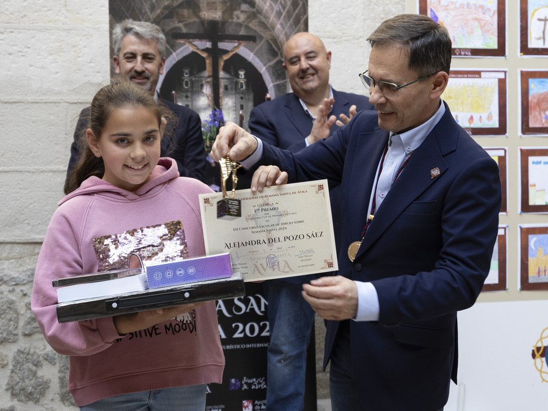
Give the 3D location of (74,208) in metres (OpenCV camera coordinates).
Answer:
(-0.60, 0.01, 1.65)

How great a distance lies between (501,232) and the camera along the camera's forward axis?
134 inches

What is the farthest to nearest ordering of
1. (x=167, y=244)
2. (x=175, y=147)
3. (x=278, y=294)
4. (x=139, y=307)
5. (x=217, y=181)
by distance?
1. (x=217, y=181)
2. (x=278, y=294)
3. (x=175, y=147)
4. (x=167, y=244)
5. (x=139, y=307)

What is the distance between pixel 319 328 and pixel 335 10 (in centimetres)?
216

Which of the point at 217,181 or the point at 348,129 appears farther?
the point at 217,181

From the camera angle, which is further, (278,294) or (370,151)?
(278,294)

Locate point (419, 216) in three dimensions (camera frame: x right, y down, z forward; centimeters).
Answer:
(43, 3, 163)

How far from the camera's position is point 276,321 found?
314 cm

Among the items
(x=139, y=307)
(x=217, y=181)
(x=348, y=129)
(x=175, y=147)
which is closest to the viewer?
(x=139, y=307)

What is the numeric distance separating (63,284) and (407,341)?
999 mm

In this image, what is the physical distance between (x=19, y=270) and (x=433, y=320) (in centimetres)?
279

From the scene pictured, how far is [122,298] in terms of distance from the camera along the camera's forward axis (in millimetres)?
1365

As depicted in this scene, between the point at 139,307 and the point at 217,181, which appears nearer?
the point at 139,307

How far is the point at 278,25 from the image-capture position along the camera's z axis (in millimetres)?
3696

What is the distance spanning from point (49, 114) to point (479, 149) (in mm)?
2784

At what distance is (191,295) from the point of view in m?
1.40

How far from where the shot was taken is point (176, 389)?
67.8 inches

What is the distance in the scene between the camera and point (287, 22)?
12.1ft

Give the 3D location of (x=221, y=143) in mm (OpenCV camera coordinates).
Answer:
(-164, -194, 1707)

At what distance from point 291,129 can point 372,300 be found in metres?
1.80

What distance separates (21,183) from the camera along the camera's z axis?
3.50m

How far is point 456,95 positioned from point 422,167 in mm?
1852

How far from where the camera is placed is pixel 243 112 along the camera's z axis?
371 cm
